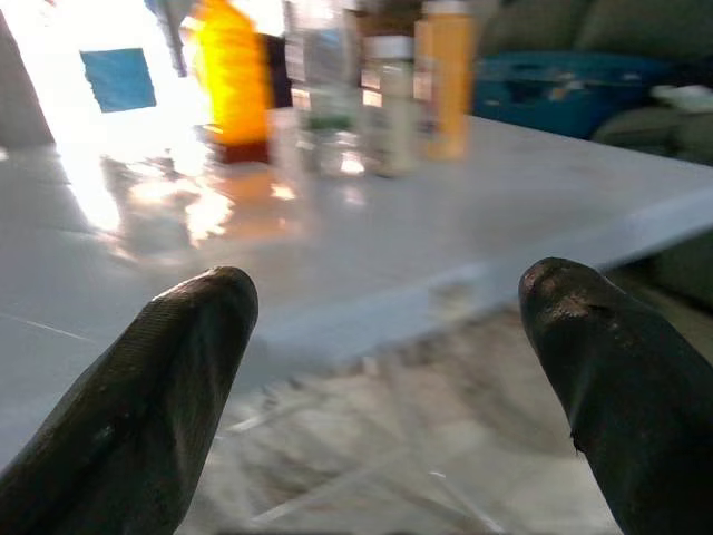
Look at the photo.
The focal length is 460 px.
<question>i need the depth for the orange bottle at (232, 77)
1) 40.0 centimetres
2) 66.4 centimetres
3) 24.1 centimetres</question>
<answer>1) 40.0 centimetres</answer>
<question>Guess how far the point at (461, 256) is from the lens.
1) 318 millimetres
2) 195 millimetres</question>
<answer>1) 318 millimetres</answer>
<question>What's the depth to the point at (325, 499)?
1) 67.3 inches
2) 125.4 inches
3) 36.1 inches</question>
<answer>3) 36.1 inches</answer>
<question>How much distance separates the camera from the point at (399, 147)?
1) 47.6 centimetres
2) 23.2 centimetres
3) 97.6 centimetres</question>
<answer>1) 47.6 centimetres</answer>
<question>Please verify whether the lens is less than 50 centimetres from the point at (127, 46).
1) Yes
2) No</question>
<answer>1) Yes</answer>
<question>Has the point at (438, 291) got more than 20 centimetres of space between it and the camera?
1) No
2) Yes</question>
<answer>2) Yes</answer>
